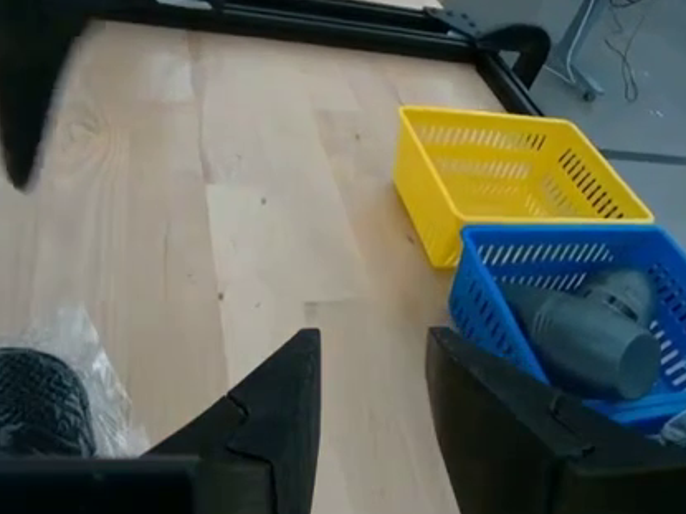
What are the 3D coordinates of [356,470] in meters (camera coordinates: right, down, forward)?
(0.006, 0.099, 0.248)

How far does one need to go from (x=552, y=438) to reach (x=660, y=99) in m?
3.540

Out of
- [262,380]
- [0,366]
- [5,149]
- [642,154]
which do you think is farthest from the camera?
[642,154]

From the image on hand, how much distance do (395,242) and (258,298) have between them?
0.108m

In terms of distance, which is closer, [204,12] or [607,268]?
[607,268]

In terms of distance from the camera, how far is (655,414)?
0.790 ft

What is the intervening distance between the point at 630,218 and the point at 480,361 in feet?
1.072

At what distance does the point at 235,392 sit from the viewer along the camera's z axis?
0.244ft

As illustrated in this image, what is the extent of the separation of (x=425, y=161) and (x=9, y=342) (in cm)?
24.5

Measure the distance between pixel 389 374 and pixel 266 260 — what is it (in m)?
0.098

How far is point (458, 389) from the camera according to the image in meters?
0.086

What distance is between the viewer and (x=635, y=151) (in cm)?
250.8

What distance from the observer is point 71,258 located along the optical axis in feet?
0.920

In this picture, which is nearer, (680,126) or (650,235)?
(650,235)

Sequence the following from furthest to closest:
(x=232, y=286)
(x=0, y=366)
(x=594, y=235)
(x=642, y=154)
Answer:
1. (x=642, y=154)
2. (x=594, y=235)
3. (x=232, y=286)
4. (x=0, y=366)

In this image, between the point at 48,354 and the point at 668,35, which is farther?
the point at 668,35

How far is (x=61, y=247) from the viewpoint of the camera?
28.3 centimetres

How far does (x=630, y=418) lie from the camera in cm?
23.5

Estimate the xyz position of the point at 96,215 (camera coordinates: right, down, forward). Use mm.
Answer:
(-144, -24, 305)

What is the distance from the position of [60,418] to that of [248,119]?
0.261 metres

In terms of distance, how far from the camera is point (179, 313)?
0.907ft

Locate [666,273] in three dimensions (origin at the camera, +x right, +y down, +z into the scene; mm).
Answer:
(200, 10, 337)

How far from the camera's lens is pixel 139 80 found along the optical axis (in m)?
0.404
